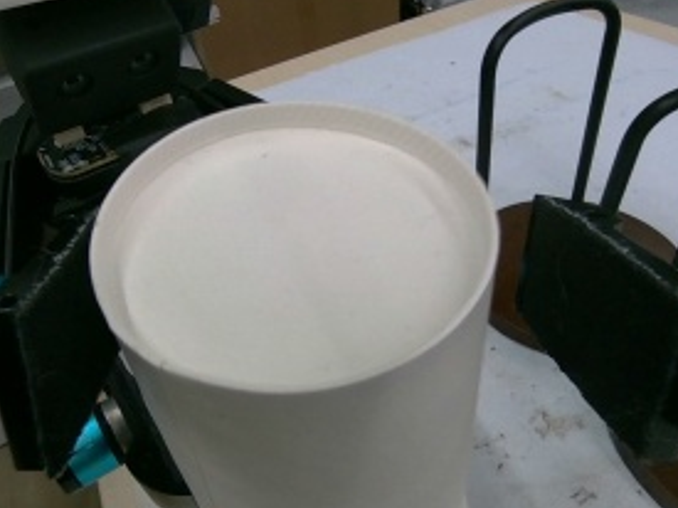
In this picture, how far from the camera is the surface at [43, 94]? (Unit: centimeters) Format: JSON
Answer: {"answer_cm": 12.4}
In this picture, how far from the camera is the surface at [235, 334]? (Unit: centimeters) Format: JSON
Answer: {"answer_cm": 7.4}
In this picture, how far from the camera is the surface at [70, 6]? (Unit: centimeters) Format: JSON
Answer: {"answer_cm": 12.5}
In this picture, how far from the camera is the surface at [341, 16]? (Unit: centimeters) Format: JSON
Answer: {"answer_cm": 191.8}
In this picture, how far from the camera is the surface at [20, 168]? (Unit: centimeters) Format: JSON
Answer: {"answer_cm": 14.0}
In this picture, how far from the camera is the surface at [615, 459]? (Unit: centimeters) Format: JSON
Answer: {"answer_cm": 22.4}
